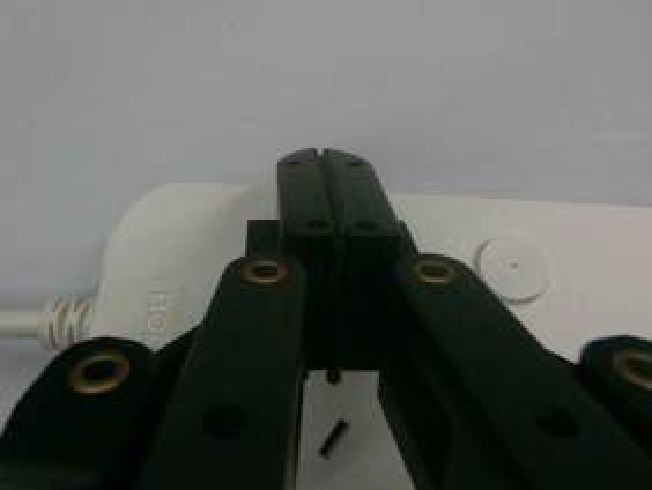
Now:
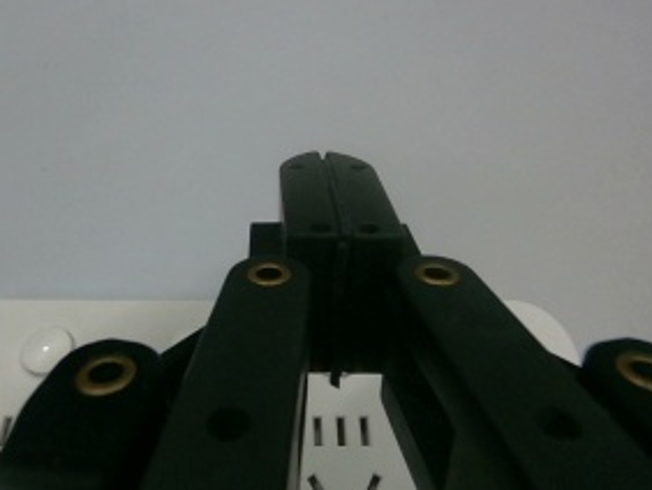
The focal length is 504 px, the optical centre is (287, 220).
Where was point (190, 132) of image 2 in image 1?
out of view
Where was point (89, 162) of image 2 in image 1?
[283, 21]
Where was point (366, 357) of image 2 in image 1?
on the gripper
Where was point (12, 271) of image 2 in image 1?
[208, 153]
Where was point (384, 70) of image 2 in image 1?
out of view
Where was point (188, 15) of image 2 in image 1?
out of view
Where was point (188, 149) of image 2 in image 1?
[407, 7]
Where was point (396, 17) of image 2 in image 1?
out of view
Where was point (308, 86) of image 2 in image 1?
out of view
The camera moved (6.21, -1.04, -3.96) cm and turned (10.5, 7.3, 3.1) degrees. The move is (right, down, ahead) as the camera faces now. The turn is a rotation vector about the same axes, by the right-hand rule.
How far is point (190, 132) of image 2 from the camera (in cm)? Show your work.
Match in image 1: out of view, so can't triangulate
Depth by eye ≈ 24.0 cm
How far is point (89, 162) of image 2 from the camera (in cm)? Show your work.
Match in image 1: (283, 21)
Lens distortion: small
Without the rotation = (283, 21) rotated by (-10.5, -7.3, -3.1) degrees = (212, 122)
Disparity in x = 212 − 89 = 123 px
Pixels from centre = 212 − 287 = -75 px
Depth = (focal length × move right − pixels from centre × move ahead) / disparity = (504 × 6.21 − (-75) × (-3.96)) / 123 = (3129.84 − 297) / 123 = 2832.84 / 123 = 23.0 cm
